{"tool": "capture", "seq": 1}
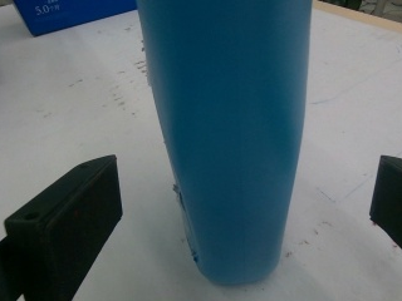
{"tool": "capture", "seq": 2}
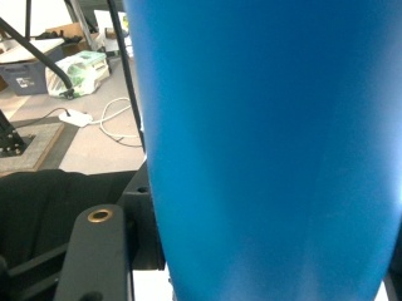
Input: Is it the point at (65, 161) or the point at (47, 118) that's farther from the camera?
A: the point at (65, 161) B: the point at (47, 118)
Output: B
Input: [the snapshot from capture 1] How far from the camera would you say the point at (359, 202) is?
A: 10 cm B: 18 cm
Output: B
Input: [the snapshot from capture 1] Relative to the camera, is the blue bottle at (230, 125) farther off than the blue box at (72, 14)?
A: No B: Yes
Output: A
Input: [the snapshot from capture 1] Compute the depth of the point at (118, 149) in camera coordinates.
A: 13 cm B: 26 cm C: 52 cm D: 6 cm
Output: B
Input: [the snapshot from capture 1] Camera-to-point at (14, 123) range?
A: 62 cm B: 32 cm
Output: B
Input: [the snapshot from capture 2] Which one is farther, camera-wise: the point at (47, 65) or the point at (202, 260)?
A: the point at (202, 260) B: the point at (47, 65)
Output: B
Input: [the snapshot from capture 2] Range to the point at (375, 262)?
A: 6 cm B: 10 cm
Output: A
